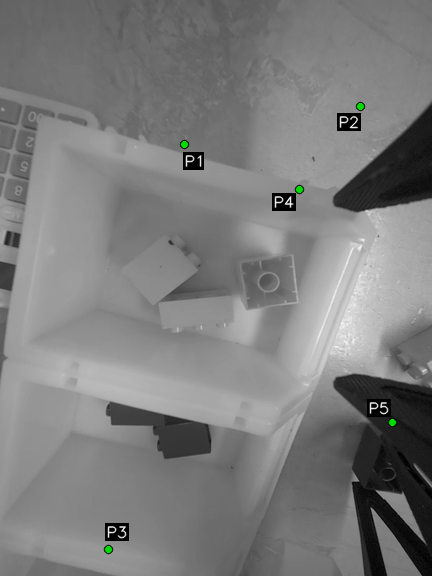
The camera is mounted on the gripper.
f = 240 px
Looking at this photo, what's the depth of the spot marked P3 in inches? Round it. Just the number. 6
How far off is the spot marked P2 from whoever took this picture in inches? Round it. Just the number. 7
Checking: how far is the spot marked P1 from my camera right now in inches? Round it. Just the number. 7
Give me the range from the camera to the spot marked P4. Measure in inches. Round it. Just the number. 4
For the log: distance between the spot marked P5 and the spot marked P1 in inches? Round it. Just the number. 8
